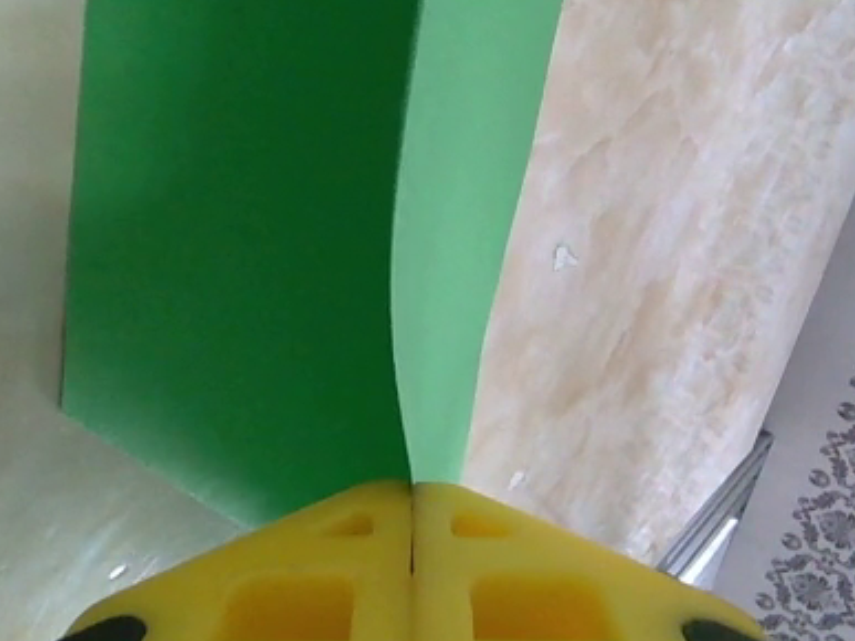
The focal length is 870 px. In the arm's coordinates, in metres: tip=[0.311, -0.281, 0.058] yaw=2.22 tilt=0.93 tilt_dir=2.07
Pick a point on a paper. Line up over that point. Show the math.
Paper: pixel (268, 69)
Where the gripper would land: (156, 360)
Offset right in the picture ~ 0.005 m
Offset up in the picture ~ 0.046 m
Picture right, in the arm's axes = (cos(yaw), sin(yaw)) = (cos(2.22), sin(2.22)) = (-0.605, 0.797)
Picture up, in the arm's axes = (-sin(yaw), cos(yaw)) = (-0.797, -0.605)
Move = offset right * picture right + offset up * picture up = 0.005 * (-0.605, 0.797) + 0.046 * (-0.797, -0.605) = (-0.040, -0.024) m
Target = tip + move = (0.311, -0.281) + (-0.040, -0.024) = (0.271, -0.305) m
Distance to move = sqrt((-0.040)**2 + (-0.024)**2) = 0.047 m
Already lined up (within 0.02 m)? 0.047 >= 0.02, so no
